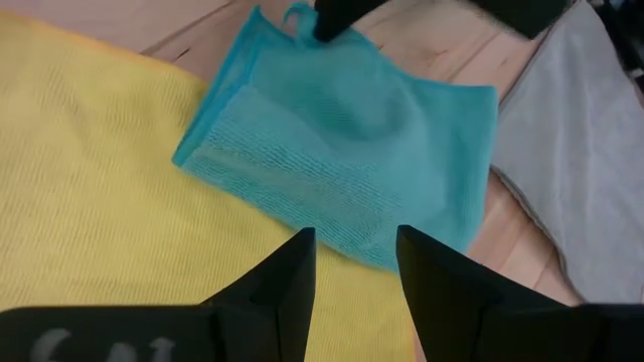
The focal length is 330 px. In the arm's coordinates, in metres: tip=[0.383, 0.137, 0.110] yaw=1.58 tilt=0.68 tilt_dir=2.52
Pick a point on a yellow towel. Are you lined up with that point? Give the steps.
Yellow towel: pixel (124, 234)
Where the gripper would land if it went straight down: (266, 244)
Offset right in the picture ≈ -0.080 m
Offset up in the picture ≈ 0.005 m
Picture right, in the arm's axes = (cos(yaw), sin(yaw)) = (cos(1.58), sin(1.58)) = (-0.009, 1.000)
Picture up, in the arm's axes = (-sin(yaw), cos(yaw)) = (-1.000, -0.009)
Move = offset right × picture right + offset up × picture up = -0.080 × (-0.009, 1.000) + 0.005 × (-1.000, -0.009) = (-0.004, -0.080) m
Target = tip + move = (0.383, 0.137) + (-0.004, -0.080) = (0.379, 0.057) m
Length of the move = √((-0.004)² + (-0.080)²) = 0.080 m
Lined up (within 0.02 m)? 0.080 ≥ 0.02, so no
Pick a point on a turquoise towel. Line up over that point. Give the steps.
Turquoise towel: pixel (347, 144)
Where the gripper would land if it went straight down: (266, 244)
Offset right in the picture ≈ 0.036 m
Offset up in the picture ≈ 0.059 m
Picture right, in the arm's axes = (cos(yaw), sin(yaw)) = (cos(1.58), sin(1.58)) = (-0.009, 1.000)
Picture up, in the arm's axes = (-sin(yaw), cos(yaw)) = (-1.000, -0.009)
Move = offset right × picture right + offset up × picture up = 0.036 × (-0.009, 1.000) + 0.059 × (-1.000, -0.009) = (-0.059, 0.035) m
Target = tip + move = (0.383, 0.137) + (-0.059, 0.035) = (0.324, 0.172) m
Length of the move = √((-0.059)² + 0.035²) = 0.069 m
Lined up before the move (within 0.02 m)? 0.069 ≥ 0.02, so no
